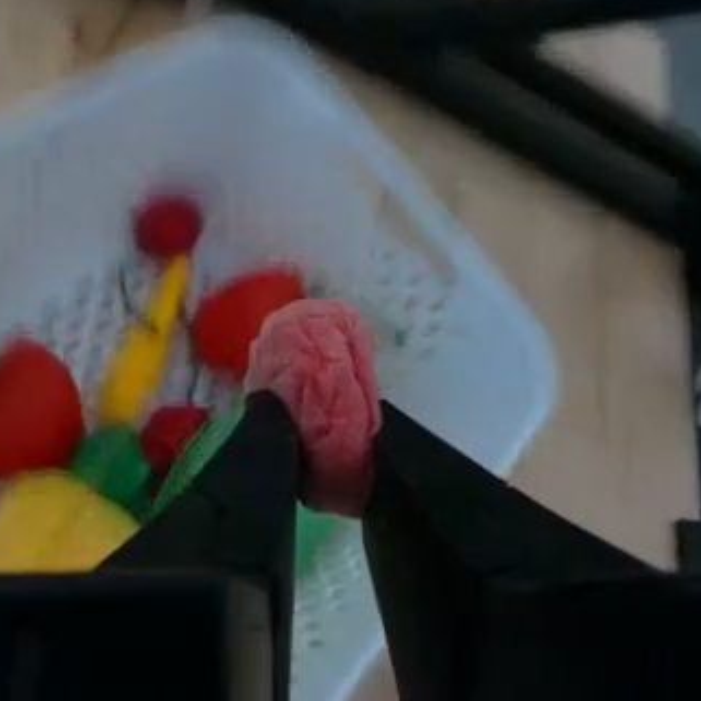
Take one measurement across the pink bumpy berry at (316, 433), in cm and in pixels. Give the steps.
Actual size ≈ 3.1 cm
Edge pixels: (302, 300), (324, 510)
Size in the image = sqrt((324 - 302)^2 + (510 - 300)^2) = 211 px
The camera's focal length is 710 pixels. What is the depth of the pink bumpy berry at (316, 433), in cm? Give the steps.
Depth = focal length * actual size / size in the image = 710 * 3.1 / 211 = 10.4 cm
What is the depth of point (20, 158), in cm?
28.7
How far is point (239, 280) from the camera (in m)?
0.273
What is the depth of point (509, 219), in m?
0.374
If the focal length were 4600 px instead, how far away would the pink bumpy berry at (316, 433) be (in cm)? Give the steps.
Depth = focal length * actual size / size in the image = 4600 * 3.1 / 211 = 67.6 cm
